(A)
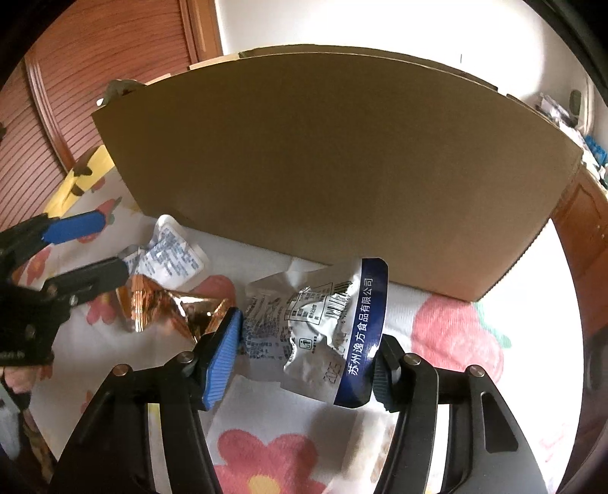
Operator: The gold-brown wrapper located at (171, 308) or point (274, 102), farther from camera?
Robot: The gold-brown wrapper located at (171, 308) is further.
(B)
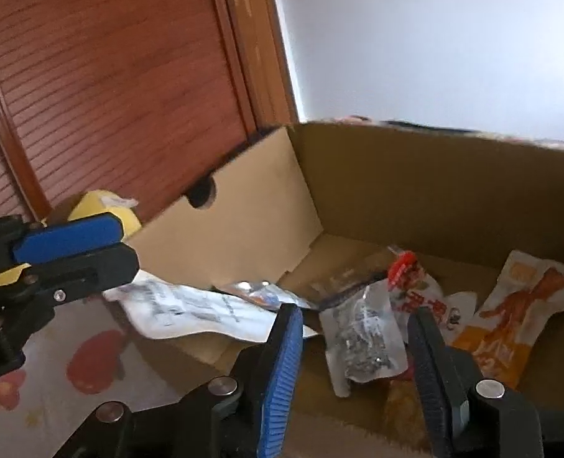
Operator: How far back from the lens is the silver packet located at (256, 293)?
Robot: Around 313 mm.
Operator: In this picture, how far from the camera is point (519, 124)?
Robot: That's 1576 mm.
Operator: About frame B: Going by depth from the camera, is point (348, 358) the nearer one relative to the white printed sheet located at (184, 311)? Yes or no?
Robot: No
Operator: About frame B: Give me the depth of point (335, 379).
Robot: Close to 259 mm.
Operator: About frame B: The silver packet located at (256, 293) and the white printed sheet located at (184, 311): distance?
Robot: They're about 118 mm apart.
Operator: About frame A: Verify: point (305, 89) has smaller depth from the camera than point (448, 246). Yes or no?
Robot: Yes
